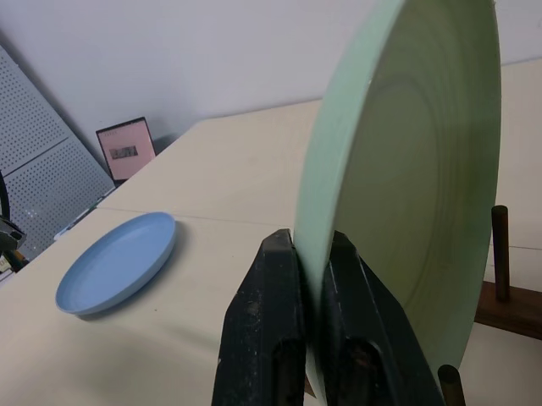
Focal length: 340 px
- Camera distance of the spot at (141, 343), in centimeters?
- 34.1 centimeters
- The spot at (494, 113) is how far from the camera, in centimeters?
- 17.1 centimeters
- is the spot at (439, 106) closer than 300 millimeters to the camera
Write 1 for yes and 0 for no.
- 1
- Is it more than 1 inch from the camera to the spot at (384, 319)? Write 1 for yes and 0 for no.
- 1
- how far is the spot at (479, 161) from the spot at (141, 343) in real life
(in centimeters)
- 33.7 centimeters
